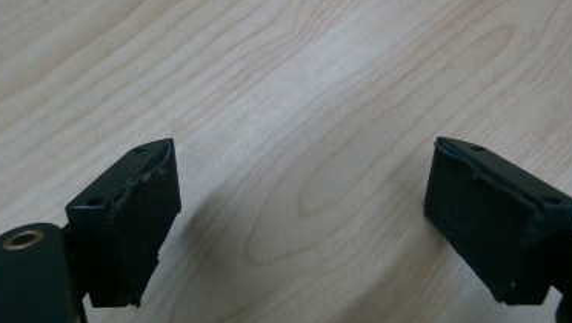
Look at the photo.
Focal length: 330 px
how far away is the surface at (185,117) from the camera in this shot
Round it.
Approximately 12 cm.

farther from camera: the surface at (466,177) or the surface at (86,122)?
The surface at (86,122).

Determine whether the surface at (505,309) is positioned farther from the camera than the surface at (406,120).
No.

